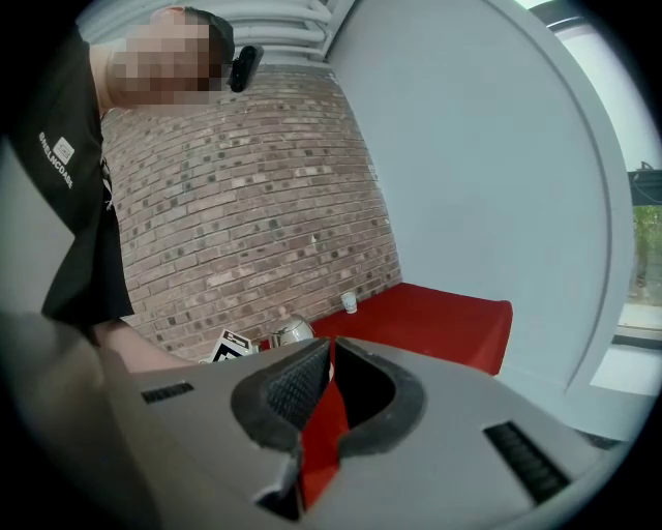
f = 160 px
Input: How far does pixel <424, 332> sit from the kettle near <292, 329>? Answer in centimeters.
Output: 42.6
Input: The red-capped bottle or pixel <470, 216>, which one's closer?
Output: red-capped bottle not found
